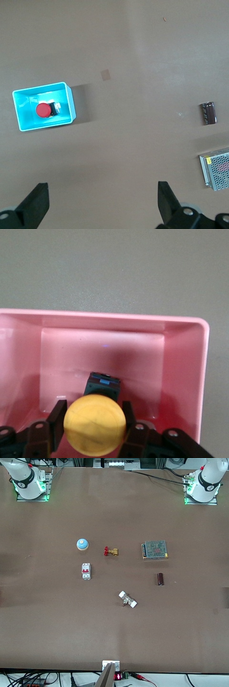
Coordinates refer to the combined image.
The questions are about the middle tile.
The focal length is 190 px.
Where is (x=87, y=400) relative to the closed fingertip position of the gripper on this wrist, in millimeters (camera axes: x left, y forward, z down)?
(0, -47, -25)

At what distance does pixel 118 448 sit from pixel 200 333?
3.89 inches

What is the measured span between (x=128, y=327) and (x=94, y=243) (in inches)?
3.78

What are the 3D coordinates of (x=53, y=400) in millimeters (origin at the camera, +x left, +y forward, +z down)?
(63, 189, 59)

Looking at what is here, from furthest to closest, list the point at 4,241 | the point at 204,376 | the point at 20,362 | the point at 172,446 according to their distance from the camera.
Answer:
the point at 4,241
the point at 20,362
the point at 204,376
the point at 172,446

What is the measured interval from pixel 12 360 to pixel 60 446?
3.13 inches

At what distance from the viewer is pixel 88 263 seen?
18.6 cm

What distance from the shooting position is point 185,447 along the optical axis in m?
0.10

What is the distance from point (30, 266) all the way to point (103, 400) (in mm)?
155

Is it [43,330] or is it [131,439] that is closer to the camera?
[131,439]

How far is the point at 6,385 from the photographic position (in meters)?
0.13

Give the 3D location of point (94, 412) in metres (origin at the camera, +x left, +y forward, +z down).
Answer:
(0.013, 0.113, 0.042)

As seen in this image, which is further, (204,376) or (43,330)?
(43,330)

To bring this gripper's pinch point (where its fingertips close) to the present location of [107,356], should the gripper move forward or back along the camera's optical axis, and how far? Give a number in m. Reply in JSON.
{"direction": "forward", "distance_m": 0.025}

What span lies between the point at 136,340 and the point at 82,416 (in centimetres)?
9.9

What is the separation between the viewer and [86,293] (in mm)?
187

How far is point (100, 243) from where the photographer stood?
185mm

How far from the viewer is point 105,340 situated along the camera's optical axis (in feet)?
0.61

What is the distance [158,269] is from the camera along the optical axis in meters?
0.19

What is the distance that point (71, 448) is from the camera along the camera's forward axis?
0.484 ft

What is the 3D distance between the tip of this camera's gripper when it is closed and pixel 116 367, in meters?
0.05

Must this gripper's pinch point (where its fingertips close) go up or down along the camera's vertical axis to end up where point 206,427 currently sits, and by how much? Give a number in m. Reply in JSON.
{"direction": "down", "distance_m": 0.028}

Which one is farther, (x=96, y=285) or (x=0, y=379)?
(x=96, y=285)

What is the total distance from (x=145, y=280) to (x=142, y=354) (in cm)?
7.6

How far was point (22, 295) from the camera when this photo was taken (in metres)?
0.19

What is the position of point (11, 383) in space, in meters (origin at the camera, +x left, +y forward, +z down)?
(0.079, 0.137, 0.031)

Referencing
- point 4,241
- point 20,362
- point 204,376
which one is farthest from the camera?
point 4,241
